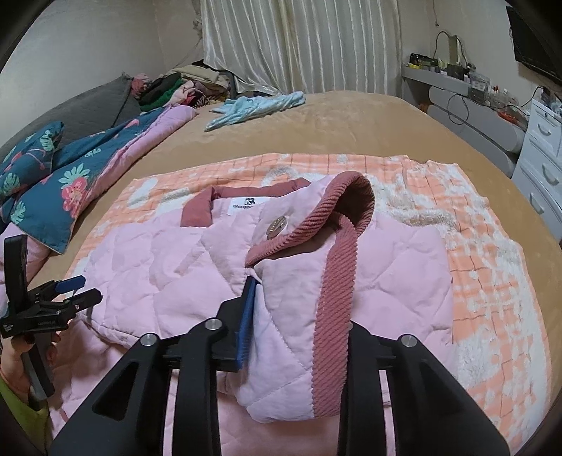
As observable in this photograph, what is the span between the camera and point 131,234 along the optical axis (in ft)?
0.912

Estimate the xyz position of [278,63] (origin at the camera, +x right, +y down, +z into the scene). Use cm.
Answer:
(-1.6, -184.1, 186.0)

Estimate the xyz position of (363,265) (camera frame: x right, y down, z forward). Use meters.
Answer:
(0.086, 0.036, 0.208)

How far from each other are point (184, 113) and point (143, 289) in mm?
1283

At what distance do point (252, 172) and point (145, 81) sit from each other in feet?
6.383

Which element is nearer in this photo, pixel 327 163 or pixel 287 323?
pixel 287 323

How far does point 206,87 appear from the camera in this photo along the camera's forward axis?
165.8 cm

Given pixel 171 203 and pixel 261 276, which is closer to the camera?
pixel 261 276

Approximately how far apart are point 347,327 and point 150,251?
0.833ft

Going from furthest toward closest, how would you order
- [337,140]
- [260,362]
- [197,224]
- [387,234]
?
[337,140]
[197,224]
[387,234]
[260,362]

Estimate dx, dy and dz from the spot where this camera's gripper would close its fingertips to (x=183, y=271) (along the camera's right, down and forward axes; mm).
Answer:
(-96, 4, 65)

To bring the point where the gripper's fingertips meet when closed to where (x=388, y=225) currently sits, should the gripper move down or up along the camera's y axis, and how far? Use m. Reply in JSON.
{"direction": "up", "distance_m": 0.044}

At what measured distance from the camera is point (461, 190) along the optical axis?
0.331 m

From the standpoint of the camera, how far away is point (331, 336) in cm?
7.3

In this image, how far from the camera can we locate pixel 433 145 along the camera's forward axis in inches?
19.69

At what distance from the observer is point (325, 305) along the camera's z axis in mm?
82

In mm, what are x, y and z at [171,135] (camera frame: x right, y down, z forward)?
(-576, -506, 969)

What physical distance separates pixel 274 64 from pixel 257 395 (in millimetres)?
2619

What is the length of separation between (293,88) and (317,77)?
1.029 ft

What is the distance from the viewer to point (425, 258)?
0.194 metres

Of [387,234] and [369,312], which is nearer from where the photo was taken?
[369,312]

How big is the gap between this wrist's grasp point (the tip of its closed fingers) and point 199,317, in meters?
0.075

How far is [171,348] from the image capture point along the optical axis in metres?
0.067

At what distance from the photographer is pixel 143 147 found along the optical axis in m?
0.797

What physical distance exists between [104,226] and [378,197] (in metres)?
0.665

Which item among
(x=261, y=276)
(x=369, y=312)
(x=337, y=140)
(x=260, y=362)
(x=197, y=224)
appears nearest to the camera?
(x=260, y=362)

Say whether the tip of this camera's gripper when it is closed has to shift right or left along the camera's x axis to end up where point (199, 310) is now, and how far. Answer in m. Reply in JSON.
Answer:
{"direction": "left", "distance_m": 0.064}
